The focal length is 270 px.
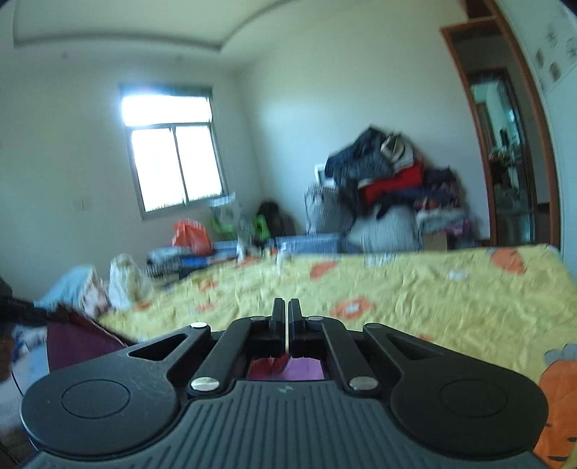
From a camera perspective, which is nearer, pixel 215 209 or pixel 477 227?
pixel 477 227

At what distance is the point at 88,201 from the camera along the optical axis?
2013 millimetres

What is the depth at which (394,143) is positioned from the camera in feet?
6.739

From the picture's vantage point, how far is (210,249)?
74.34 inches

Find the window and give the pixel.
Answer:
[173, 166]

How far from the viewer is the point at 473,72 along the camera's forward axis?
2328 millimetres

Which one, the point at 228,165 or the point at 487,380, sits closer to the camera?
the point at 487,380

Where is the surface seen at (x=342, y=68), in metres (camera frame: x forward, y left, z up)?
(2.371, -0.585, 1.834)

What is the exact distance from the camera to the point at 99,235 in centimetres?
208.1

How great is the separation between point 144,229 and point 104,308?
1620 millimetres

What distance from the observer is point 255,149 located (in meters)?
3.453

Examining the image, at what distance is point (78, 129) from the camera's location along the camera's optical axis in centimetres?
188.6

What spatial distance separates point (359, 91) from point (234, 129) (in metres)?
1.697

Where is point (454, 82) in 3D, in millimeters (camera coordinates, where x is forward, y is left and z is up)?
(1729, -1480, 1417)

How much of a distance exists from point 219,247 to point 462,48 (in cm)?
366.4

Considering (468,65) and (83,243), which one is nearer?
(83,243)

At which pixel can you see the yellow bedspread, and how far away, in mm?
(433, 299), 493 mm

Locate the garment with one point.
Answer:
(79, 339)

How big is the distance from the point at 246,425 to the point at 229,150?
347.7 centimetres

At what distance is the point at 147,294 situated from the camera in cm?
102.9
